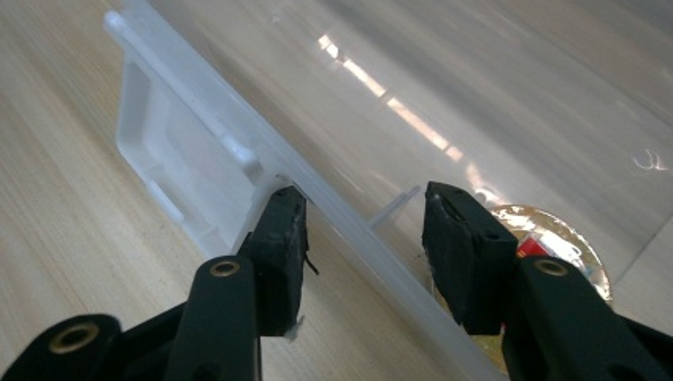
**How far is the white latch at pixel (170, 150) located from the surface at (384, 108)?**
Roughly 11.8 centimeters.

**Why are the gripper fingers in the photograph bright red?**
The gripper fingers are not bright red; they are black.

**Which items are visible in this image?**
Gripper fingers, a clear plastic container, a round gold package and a table.

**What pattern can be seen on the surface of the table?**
The table surface displays a light wood-grain pattern.

